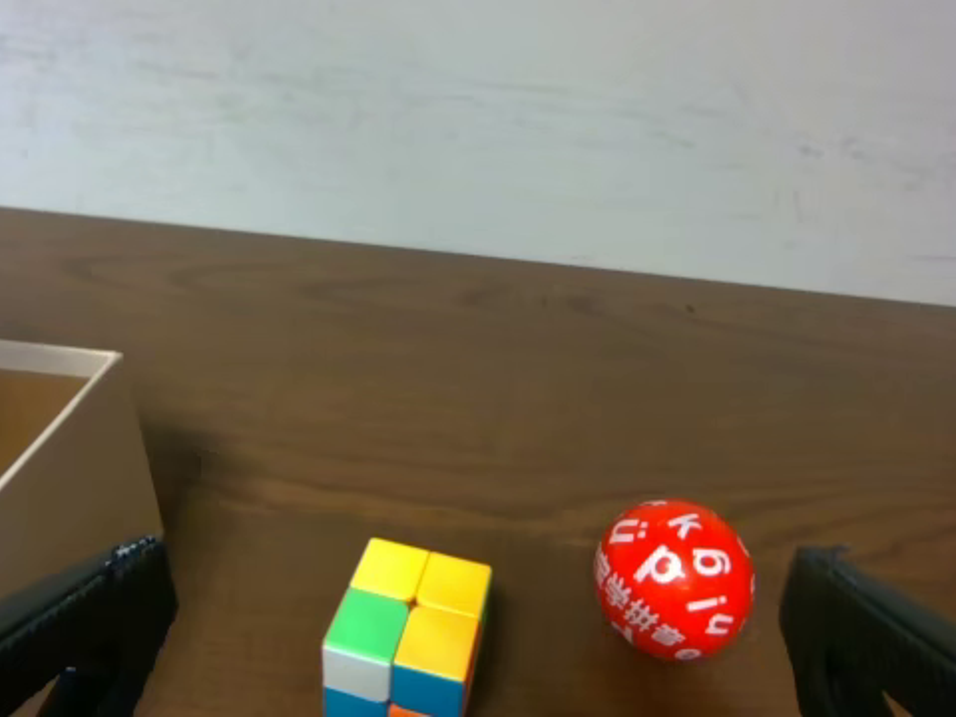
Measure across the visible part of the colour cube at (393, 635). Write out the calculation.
True size ≈ 4.9 cm
Endpoints: (331, 623), (476, 651)
Size in the image = √((476 − 331)² + (651 − 623)²) = 148 px
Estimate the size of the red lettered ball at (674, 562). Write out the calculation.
True size ≈ 6.0 cm
Endpoints: (674, 500), (674, 658)
Size in the image = 658 − 500 = 158 px
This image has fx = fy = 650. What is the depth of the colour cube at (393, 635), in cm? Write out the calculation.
Depth = focal length × true size ÷ size in the image = 650 × 4.9 ÷ 148 = 21.5 cm
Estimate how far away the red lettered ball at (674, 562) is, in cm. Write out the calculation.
Depth = focal length × true size ÷ size in the image = 650 × 6.0 ÷ 158 = 24.7 cm
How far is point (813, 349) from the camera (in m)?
0.519
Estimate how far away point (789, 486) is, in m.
0.374
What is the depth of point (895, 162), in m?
0.554
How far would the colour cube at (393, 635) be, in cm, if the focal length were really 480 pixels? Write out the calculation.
Depth = focal length × true size ÷ size in the image = 480 × 4.9 ÷ 148 = 15.9 cm
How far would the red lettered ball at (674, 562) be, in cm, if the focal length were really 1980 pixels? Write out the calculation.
Depth = focal length × true size ÷ size in the image = 1980 × 6.0 ÷ 158 = 75.2 cm
